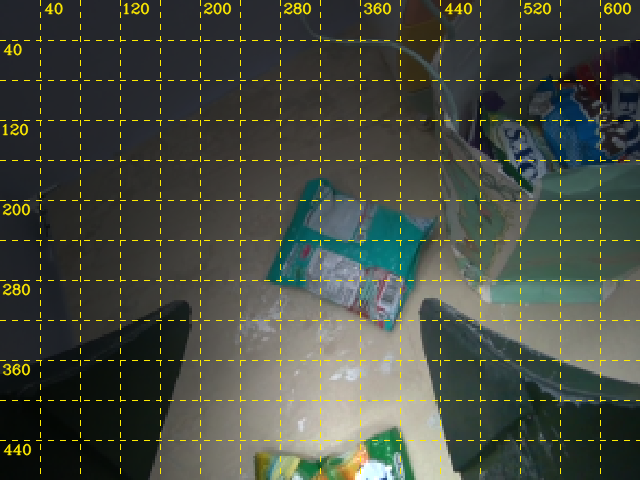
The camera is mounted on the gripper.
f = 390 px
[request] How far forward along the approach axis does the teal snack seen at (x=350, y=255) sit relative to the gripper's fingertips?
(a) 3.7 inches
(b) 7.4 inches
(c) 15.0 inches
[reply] (b) 7.4 inches
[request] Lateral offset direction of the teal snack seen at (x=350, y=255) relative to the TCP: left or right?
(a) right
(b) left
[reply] (a) right
